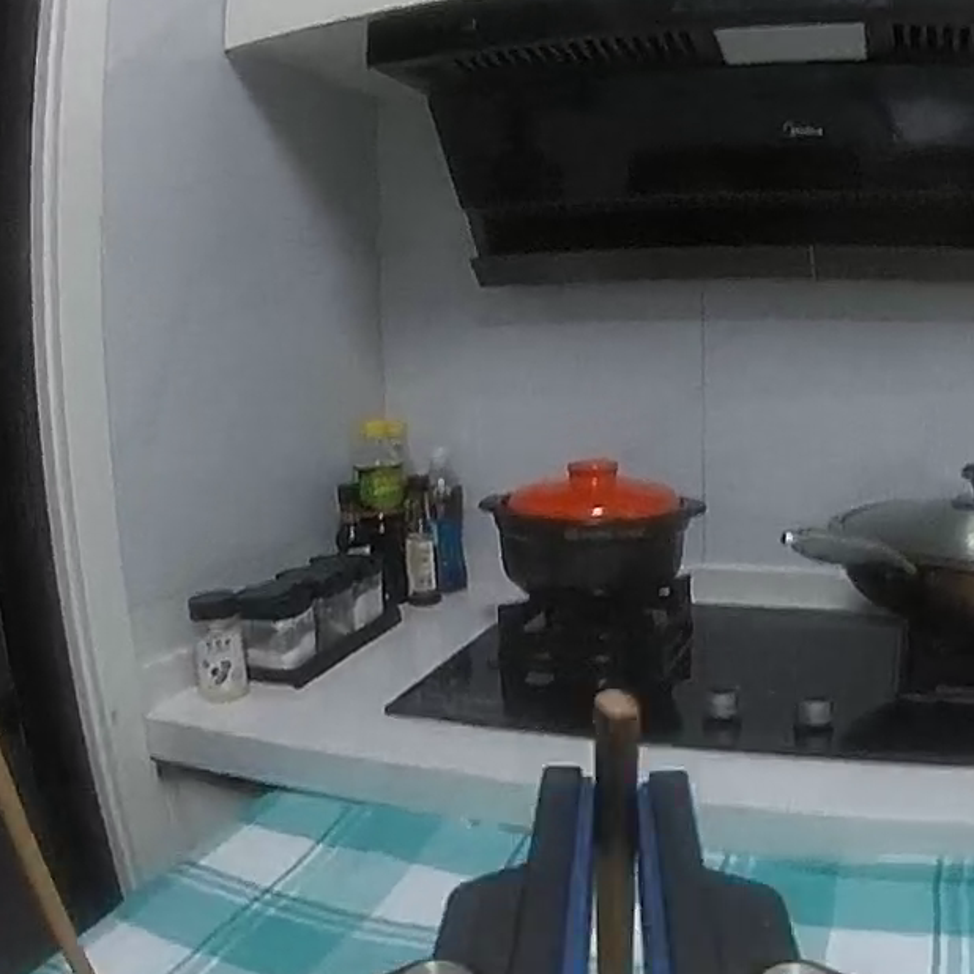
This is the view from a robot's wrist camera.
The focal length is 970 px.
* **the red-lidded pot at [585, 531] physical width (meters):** 0.203
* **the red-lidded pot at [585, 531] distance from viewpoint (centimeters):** 101.0
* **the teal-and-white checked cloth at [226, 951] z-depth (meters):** 0.643
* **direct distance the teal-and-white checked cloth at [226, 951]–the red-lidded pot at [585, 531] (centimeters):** 55.2
